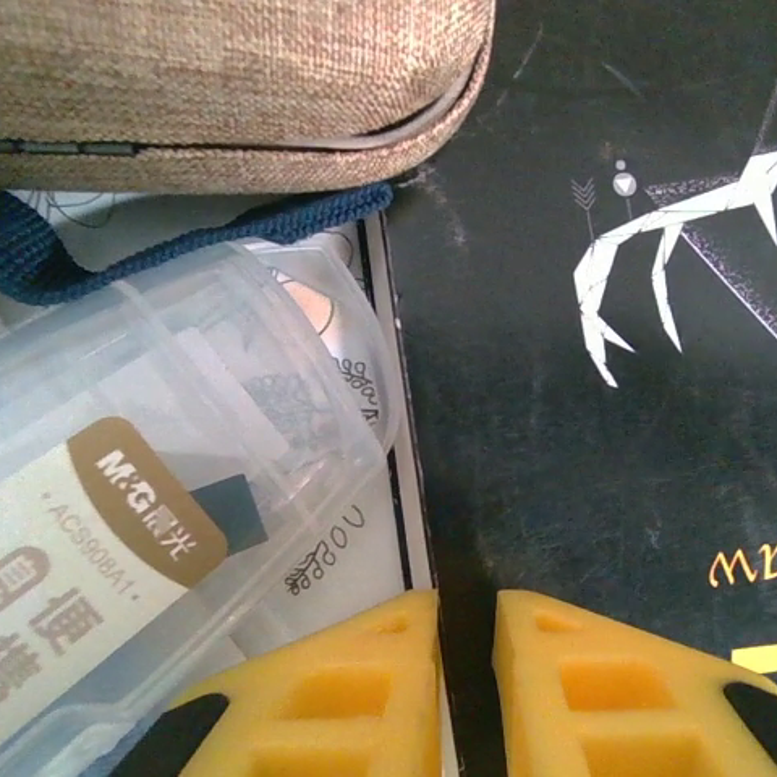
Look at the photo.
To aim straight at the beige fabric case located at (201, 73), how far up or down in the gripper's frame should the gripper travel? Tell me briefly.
About 0.07 m up.
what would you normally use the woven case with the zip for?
it's normally used for storing and carrying small items.
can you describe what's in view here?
a clear plastic box with a printed label sits at the left, below a woven tan case with a zip and a dark blue strap. on the right is a scuffed black surface with a white angular animal-like design and some orange lettering. two yellow gripper fingers poke in from the bottom.
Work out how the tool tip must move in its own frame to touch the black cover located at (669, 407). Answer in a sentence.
Head 0.03 m to the right, 0.03 m up and 0.01 m forward.
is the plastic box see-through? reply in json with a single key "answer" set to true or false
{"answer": true}
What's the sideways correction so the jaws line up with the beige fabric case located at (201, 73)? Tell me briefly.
It comes to 0.03 m to the left.
